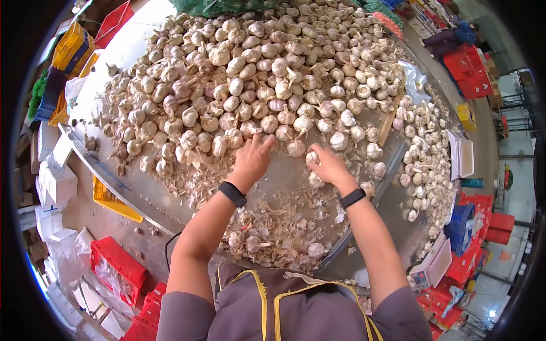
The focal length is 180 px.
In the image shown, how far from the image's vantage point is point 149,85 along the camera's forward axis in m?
0.350

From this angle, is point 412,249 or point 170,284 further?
point 412,249

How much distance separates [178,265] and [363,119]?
0.701 m

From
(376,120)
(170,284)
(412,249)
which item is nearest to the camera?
(170,284)

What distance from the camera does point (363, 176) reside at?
0.580m

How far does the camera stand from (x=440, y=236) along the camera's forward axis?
664mm

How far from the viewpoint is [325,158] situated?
436 mm

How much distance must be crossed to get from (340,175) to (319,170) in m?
0.065

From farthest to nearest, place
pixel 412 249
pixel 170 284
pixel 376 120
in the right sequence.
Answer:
1. pixel 412 249
2. pixel 376 120
3. pixel 170 284

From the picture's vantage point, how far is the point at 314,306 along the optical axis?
20.7 centimetres

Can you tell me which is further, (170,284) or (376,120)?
(376,120)

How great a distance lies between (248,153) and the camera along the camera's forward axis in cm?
40.5

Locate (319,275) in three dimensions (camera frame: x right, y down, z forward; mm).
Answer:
(133, 378, 548)

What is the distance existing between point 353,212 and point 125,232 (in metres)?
1.991

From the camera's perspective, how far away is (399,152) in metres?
0.599

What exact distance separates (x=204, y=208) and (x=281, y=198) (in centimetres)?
24.8

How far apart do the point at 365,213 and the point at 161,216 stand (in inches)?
22.62

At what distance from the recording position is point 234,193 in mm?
361

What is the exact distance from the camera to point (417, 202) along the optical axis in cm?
62.4

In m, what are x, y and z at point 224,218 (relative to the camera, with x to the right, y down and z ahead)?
(-0.119, 0.096, 0.334)

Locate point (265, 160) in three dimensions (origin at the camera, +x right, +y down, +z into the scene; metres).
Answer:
(-0.043, -0.027, 0.420)

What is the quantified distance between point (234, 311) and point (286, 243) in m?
0.349
